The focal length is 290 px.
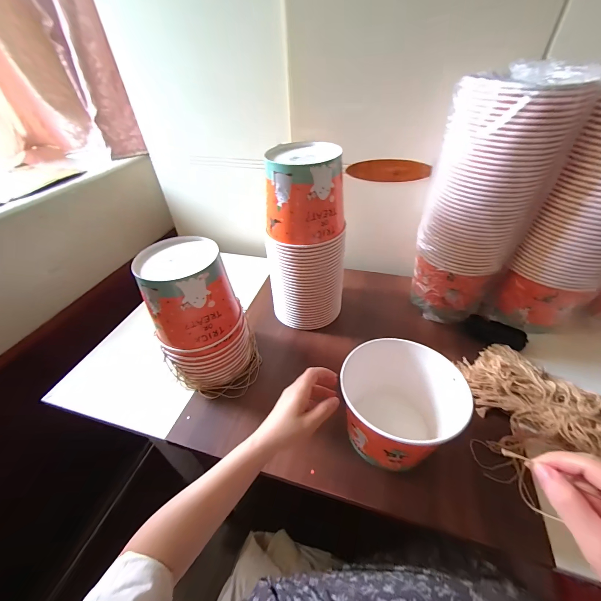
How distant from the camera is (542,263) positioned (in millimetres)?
529

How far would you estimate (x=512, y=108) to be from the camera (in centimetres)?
40.0

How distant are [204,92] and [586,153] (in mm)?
1076

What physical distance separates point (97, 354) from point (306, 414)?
535 millimetres

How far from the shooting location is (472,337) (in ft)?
2.001

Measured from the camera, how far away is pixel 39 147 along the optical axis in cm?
136.1

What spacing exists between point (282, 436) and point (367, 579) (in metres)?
0.290

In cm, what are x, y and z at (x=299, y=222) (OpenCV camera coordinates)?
(-0.3, -13.5, 50.5)

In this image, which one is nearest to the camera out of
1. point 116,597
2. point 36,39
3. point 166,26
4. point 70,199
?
point 116,597

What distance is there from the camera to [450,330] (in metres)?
0.635

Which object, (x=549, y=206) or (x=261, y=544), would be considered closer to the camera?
(x=549, y=206)

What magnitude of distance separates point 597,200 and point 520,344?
0.880 feet

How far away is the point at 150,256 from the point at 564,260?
69.4 centimetres

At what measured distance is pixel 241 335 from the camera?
1.786ft

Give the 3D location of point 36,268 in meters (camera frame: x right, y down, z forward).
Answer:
(-0.687, -0.083, 0.733)

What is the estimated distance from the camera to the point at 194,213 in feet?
3.679

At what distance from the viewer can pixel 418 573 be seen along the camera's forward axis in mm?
401

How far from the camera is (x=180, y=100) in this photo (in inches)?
37.68

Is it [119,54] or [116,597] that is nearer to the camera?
[116,597]

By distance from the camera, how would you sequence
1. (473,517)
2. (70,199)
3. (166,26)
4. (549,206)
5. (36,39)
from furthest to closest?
(36,39) > (166,26) > (70,199) > (549,206) > (473,517)

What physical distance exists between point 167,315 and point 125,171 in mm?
784

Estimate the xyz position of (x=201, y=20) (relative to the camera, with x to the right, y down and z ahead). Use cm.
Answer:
(-31.3, -87.5, 92.1)

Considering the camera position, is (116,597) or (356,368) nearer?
(116,597)
